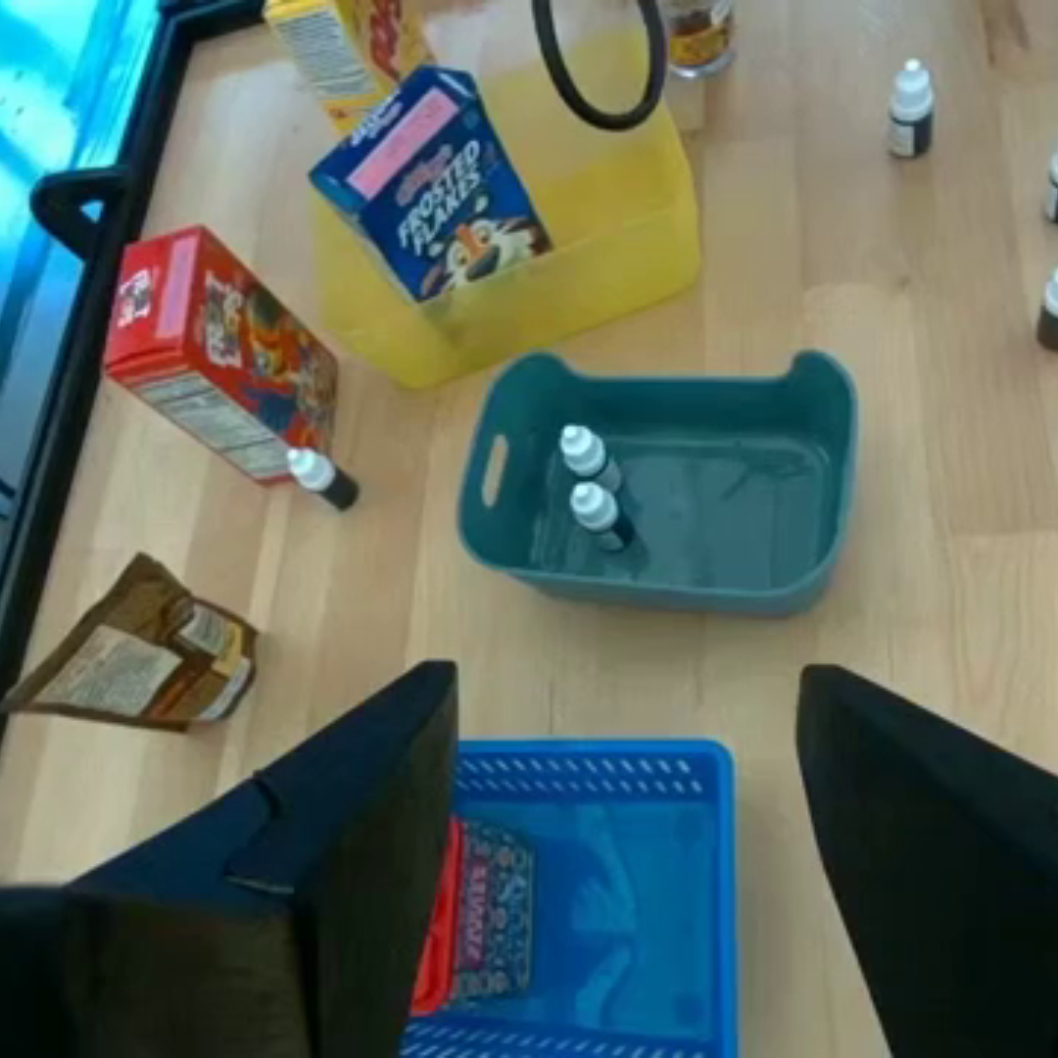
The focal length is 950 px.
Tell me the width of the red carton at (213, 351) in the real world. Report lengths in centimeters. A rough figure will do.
I'd put it at 8 centimeters.

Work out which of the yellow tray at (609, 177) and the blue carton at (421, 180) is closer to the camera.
That's the blue carton.

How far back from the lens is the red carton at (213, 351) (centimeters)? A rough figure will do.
The camera is 42 centimeters from the red carton at (213, 351).

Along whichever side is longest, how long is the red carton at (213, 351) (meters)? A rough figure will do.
Estimated 0.11 meters.

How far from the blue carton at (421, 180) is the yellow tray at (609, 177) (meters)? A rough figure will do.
roughly 0.15 meters

